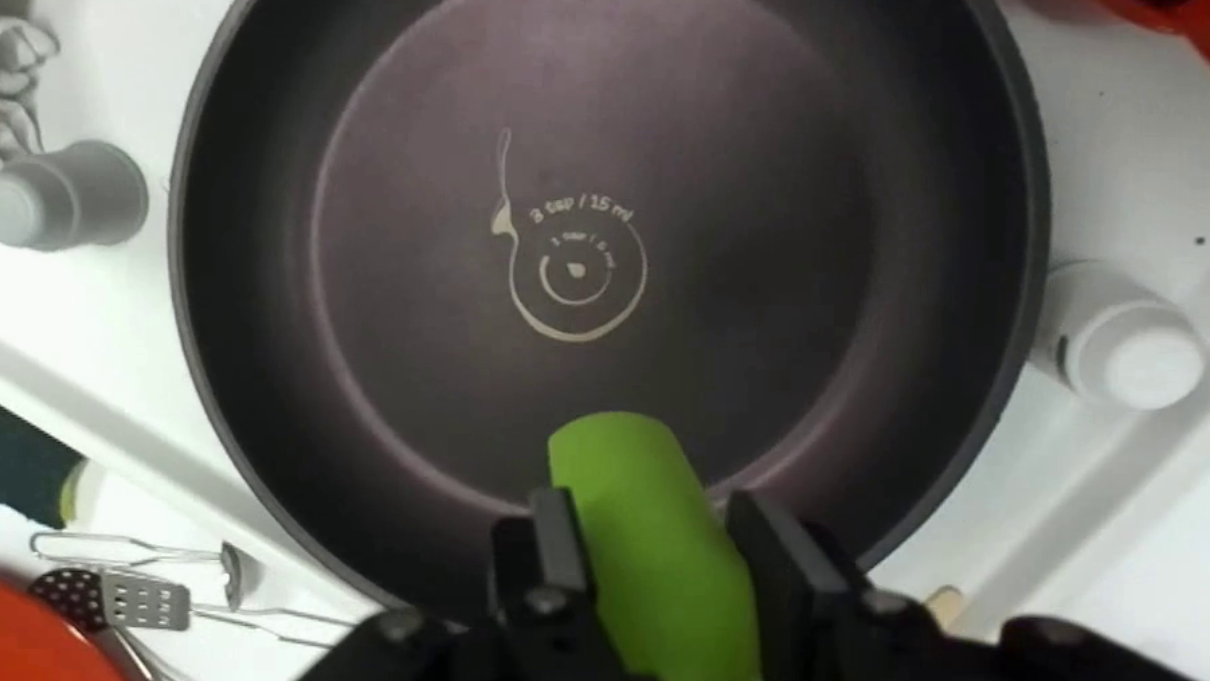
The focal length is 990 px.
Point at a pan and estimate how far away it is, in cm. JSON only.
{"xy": [579, 187], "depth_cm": 39.8}
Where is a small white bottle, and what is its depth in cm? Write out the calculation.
Location: (1122, 352)
Opposite edges: (1081, 395), (1148, 292)
Span in the image = sqrt((1148 - 1081)**2 + (395 - 292)**2) = 123 px
Actual span ~ 4.0 cm
Depth = focal length * actual span / span in the image = 990 * 4.0 / 123 = 32.2 cm
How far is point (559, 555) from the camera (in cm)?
14.3
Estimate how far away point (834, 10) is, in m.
0.347
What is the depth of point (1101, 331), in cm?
33.2
